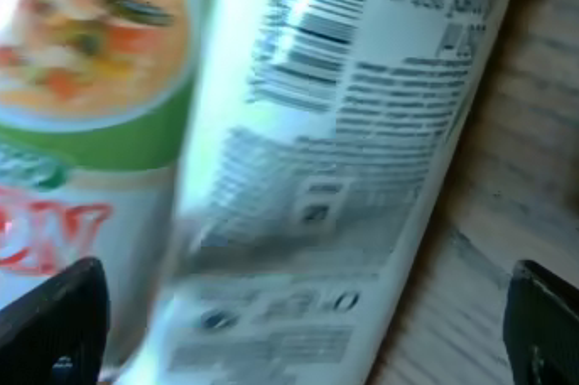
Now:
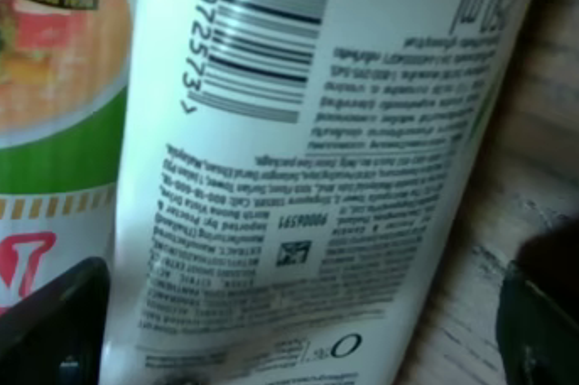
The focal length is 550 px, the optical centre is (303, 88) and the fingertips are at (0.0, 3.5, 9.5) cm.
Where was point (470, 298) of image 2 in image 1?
[447, 276]
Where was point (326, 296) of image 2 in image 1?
[335, 254]
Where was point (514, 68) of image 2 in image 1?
[483, 86]
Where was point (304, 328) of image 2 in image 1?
[316, 281]
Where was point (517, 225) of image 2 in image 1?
[486, 213]
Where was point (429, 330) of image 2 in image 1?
[413, 304]
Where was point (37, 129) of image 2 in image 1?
[111, 118]
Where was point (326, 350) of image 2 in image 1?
[331, 303]
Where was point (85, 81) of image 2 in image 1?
[152, 82]
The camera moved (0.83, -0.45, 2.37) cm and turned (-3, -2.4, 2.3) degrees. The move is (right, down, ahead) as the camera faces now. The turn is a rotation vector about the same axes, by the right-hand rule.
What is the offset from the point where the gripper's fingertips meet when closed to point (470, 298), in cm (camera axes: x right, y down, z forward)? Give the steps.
In image 1: (447, 276)
Lens distortion: small
Corrected for the turn = (447, 276) rotated by (3, 2.4, -2.3) degrees = (476, 240)
Disparity in y = 240 - 298 = -58 px
Pixels from centre = 240 - 88 = 152 px
Depth = (focal length × move down - pixels from centre × move ahead) / disparity = (550 × (-0.45) - 152 × 2.37) / (-58) = (-247.5 - 360.24) / (-58) = -607.74 / (-58) = 10.5 cm
Right of the camera = (x - centre x) × depth / focal length = (470 - 303) × 10.5 / 550 = 3.2 cm
Down from the camera = (y - centre y) × depth / focal length = (298 - 88) × 10.5 / 550 = 4.0 cm
From the fingertips = (right, down, depth) - fingertips = (3.2, 4.0, 10.5) - (0.0, 3.5, 9.5) = (3.2, 0.5, 1.0) cm
Between the fingers? maybe
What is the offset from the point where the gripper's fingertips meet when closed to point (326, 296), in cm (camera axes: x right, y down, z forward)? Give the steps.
In image 1: (335, 254)
Lens distortion: small
Corrected for the turn = (335, 254) rotated by (3, 2.4, -2.3) degrees = (364, 222)
Disparity in y = 222 - 296 = -74 px
Pixels from centre = 222 - 88 = 134 px
Depth = (focal length × move down - pixels from centre × move ahead) / disparity = (550 × (-0.45) - 134 × 2.37) / (-74) = (-247.5 - 317.58) / (-74) = -565.08 / (-74) = 7.6 cm
Right of the camera = (x - centre x) × depth / focal length = (326 - 303) × 7.6 / 550 = 0.3 cm
Down from the camera = (y - centre y) × depth / focal length = (296 - 88) × 7.6 / 550 = 2.9 cm
From the fingertips = (right, down, depth) - fingertips = (0.3, 2.9, 7.6) - (0.0, 3.5, 9.5) = (0.3, -0.6, -1.9) cm
Between the fingers? maybe
